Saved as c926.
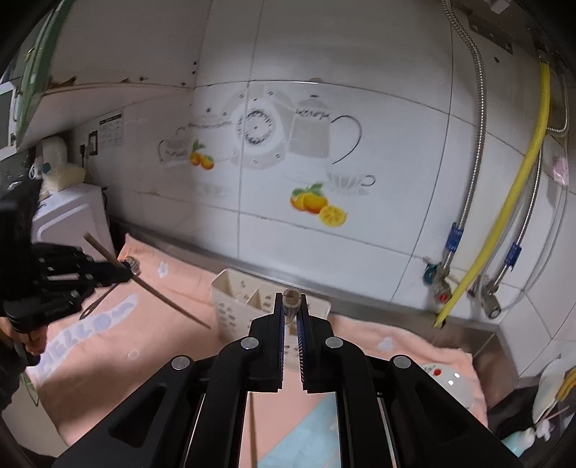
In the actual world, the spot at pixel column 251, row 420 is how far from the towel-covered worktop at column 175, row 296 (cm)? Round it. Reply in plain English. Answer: Going straight from the spot at pixel column 251, row 420 to the towel-covered worktop at column 175, row 296 covers 35 cm.
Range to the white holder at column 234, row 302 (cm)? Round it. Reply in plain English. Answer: The white holder at column 234, row 302 appears at a camera distance of 33 cm.
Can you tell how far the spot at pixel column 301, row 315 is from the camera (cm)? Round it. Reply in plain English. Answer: The distance from the camera to the spot at pixel column 301, row 315 is 10 cm.
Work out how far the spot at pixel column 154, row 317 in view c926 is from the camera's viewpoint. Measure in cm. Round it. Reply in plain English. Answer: From the look of it, the spot at pixel column 154, row 317 in view c926 is 42 cm from the camera.
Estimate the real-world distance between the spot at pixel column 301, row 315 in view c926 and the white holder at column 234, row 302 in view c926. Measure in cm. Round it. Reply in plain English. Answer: The spot at pixel column 301, row 315 in view c926 and the white holder at column 234, row 302 in view c926 sit about 25 cm from each other.
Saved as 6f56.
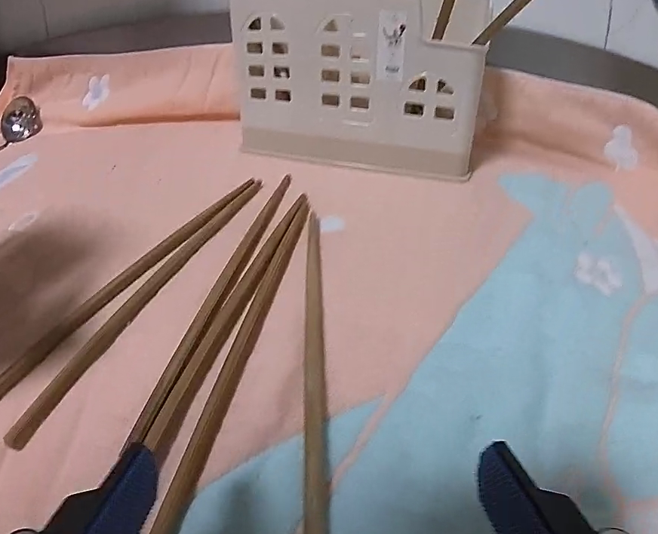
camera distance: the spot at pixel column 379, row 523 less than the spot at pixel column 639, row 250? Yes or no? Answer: yes
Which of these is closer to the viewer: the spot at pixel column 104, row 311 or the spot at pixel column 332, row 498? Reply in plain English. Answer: Of the two, the spot at pixel column 104, row 311 and the spot at pixel column 332, row 498, the one nearest the camera is the spot at pixel column 332, row 498.
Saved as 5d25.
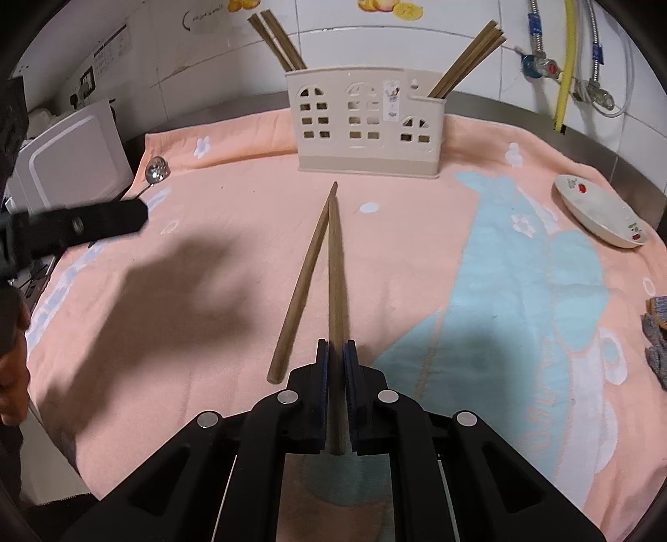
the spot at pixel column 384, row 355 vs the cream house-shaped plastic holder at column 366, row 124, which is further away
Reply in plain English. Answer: Of the spot at pixel column 384, row 355 and the cream house-shaped plastic holder at column 366, row 124, the one sitting further away is the cream house-shaped plastic holder at column 366, row 124.
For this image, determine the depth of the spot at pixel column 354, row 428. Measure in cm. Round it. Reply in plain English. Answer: From the viewpoint of this photo, the spot at pixel column 354, row 428 is 7 cm away.
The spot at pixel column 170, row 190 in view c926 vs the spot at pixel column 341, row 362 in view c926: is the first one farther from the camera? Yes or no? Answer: yes
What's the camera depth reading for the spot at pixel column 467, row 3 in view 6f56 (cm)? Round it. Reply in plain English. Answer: The camera is separated from the spot at pixel column 467, row 3 in view 6f56 by 31 cm.
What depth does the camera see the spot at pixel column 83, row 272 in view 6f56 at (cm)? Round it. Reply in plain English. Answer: The spot at pixel column 83, row 272 in view 6f56 has a depth from the camera of 25 cm.
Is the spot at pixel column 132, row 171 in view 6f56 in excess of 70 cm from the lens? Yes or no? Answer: no
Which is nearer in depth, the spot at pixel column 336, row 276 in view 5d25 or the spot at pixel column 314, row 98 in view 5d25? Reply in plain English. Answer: Between the spot at pixel column 336, row 276 in view 5d25 and the spot at pixel column 314, row 98 in view 5d25, the one that comes first in depth is the spot at pixel column 336, row 276 in view 5d25.
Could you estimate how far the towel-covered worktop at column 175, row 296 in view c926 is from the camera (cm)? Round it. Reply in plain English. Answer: Relative to the camera, the towel-covered worktop at column 175, row 296 in view c926 sits at a depth of 49 cm.
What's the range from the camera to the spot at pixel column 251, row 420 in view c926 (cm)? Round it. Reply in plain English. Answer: The distance between the lens and the spot at pixel column 251, row 420 in view c926 is 27 cm.
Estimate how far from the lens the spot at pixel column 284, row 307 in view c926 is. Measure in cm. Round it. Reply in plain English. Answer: From the look of it, the spot at pixel column 284, row 307 in view c926 is 11 cm from the camera.
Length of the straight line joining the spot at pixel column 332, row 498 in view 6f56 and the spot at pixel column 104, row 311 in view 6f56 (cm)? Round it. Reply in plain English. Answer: A string stretched from the spot at pixel column 332, row 498 in view 6f56 to the spot at pixel column 104, row 311 in view 6f56 would measure 15 cm.
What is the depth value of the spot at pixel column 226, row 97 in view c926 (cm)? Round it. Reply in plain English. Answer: The camera sees the spot at pixel column 226, row 97 in view c926 at a depth of 32 cm.
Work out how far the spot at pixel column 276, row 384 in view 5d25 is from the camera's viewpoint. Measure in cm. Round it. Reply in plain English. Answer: The estimated depth of the spot at pixel column 276, row 384 in view 5d25 from the camera is 13 cm.
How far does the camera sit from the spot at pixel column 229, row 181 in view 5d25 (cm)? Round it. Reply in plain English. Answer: From the look of it, the spot at pixel column 229, row 181 in view 5d25 is 33 cm from the camera.
